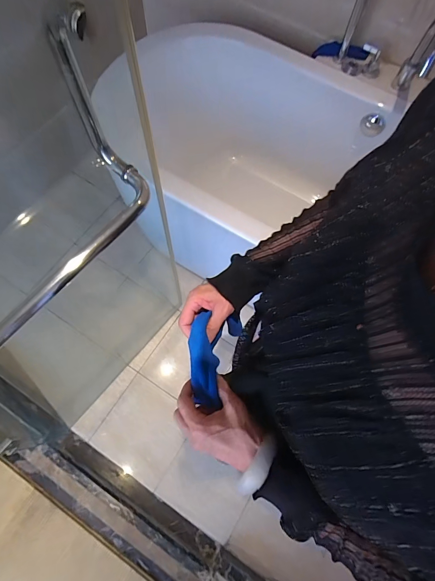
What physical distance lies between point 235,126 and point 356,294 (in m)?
1.31

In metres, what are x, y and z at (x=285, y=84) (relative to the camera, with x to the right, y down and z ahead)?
(0.249, -0.754, 1.161)

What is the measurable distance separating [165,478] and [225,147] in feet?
4.45

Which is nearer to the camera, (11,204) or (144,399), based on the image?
(144,399)

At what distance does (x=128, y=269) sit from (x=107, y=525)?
970 mm

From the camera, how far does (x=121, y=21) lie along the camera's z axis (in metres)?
0.88

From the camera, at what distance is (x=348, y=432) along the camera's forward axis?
8.20 inches

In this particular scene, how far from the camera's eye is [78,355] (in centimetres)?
129.1

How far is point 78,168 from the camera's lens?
154.9cm

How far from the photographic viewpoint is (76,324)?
1.31 metres

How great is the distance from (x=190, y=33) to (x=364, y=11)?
0.58m

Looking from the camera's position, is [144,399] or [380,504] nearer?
[380,504]

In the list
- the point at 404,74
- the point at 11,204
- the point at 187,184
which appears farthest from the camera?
the point at 11,204

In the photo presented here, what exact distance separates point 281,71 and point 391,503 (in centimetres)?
129.0

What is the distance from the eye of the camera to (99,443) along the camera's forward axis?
117.2 centimetres

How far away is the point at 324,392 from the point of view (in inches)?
9.13

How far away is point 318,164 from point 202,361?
130.6 centimetres

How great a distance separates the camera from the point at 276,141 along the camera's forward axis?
1388mm

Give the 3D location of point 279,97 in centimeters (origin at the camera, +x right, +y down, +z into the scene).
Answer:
(24.1, -74.6, 122.5)

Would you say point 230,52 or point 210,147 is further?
point 210,147

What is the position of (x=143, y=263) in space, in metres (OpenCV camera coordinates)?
(-0.338, -0.125, 1.452)

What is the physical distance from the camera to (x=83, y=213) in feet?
4.96

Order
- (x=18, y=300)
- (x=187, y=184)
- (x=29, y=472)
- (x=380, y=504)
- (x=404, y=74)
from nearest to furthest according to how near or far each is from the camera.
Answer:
(x=380, y=504) < (x=187, y=184) < (x=404, y=74) < (x=29, y=472) < (x=18, y=300)
